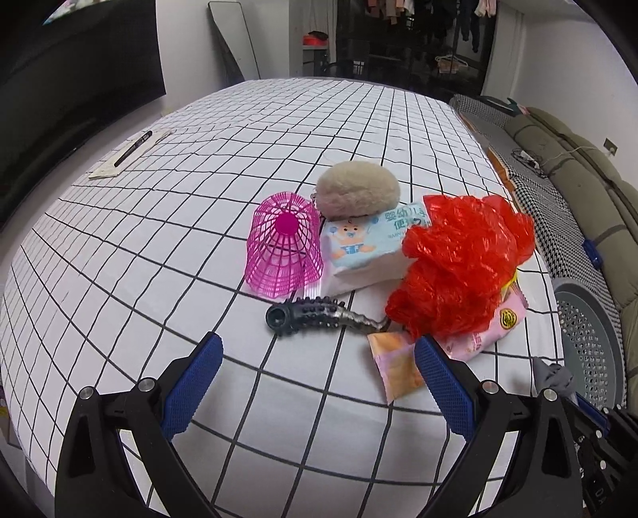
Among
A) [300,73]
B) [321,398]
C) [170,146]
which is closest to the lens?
[321,398]

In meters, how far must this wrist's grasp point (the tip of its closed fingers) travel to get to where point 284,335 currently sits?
0.028

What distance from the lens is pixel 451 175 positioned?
28.2 centimetres

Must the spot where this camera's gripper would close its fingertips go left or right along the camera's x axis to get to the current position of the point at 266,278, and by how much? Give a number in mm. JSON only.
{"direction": "left", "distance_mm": 37}

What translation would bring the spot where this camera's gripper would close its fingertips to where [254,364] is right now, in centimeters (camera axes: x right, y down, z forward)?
(-3.8, 2.3, 0.3)

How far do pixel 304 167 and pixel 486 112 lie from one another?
2791 mm

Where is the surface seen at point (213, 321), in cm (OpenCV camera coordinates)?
(-7.0, 3.7, 15.0)

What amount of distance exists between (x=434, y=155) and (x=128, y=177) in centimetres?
47.9

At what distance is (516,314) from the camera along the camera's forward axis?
117mm

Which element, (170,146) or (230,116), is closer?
(170,146)

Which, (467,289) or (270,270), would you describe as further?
(270,270)

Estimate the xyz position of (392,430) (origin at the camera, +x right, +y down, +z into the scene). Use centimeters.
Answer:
(4.1, 9.1, 11.0)

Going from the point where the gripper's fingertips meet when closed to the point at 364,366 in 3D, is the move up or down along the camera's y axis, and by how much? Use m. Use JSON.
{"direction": "down", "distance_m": 0.024}

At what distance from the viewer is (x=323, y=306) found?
0.144 m

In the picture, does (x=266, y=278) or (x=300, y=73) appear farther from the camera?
(x=300, y=73)

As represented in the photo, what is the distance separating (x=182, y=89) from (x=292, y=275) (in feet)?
6.261

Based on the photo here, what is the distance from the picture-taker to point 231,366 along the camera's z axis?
0.132 m

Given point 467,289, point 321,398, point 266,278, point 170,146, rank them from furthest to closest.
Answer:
point 170,146 > point 266,278 > point 321,398 > point 467,289

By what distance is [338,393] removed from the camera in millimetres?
124

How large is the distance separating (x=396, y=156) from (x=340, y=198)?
0.662 feet

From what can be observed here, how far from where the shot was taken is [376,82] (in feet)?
8.938

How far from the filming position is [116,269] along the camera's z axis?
0.173 metres

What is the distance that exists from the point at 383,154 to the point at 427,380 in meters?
0.295

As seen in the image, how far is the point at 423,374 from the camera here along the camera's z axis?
0.101 m

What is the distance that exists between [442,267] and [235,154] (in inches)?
12.04

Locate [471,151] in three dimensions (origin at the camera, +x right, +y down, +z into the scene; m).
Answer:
(0.285, -0.216, 0.357)

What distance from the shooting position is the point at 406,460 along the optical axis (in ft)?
0.321
